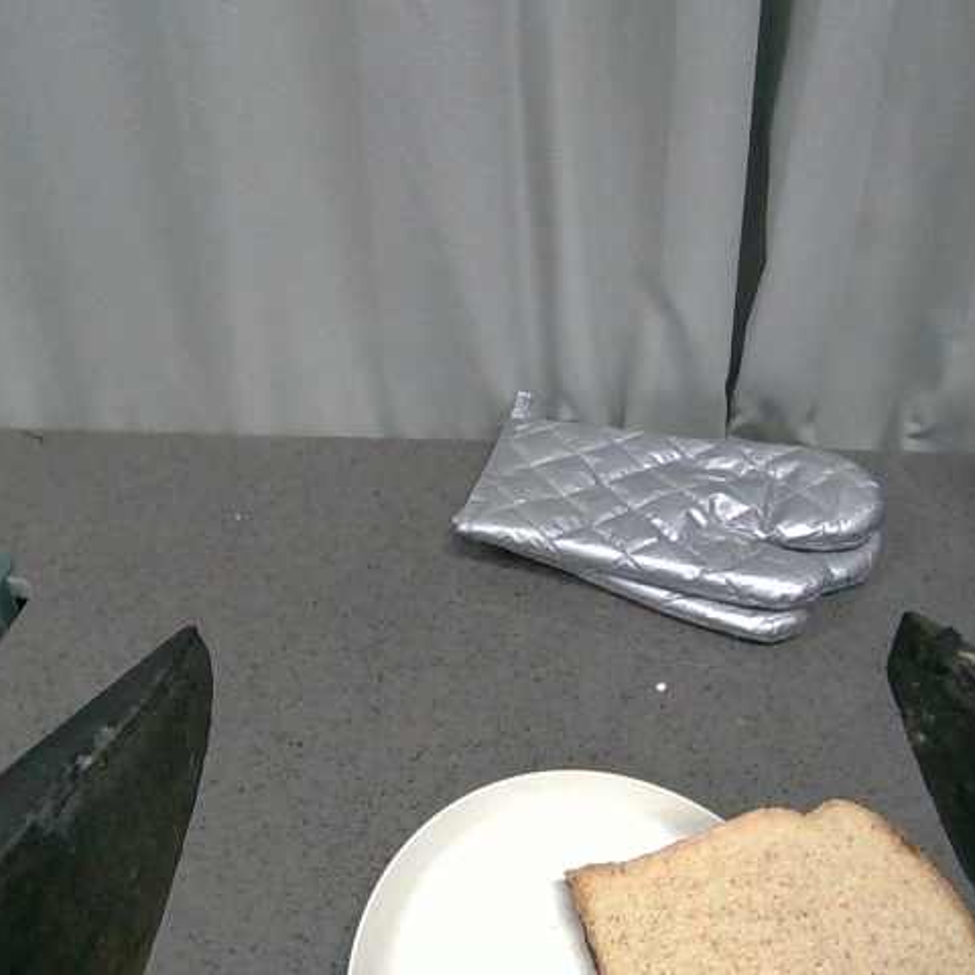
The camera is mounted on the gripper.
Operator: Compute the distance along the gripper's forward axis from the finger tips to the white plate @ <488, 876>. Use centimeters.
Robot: 14.4
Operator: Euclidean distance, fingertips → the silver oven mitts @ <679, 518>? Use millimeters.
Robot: 432
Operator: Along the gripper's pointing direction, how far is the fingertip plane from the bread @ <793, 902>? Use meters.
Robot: 0.114
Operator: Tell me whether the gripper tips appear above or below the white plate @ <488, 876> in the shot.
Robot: Above.
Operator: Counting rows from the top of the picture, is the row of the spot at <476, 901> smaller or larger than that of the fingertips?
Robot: Larger.
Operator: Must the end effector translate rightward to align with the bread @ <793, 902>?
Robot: Yes.
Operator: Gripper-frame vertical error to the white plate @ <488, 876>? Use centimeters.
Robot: down: 25.2
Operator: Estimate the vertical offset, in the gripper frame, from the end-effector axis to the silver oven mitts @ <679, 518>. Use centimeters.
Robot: down: 20.2
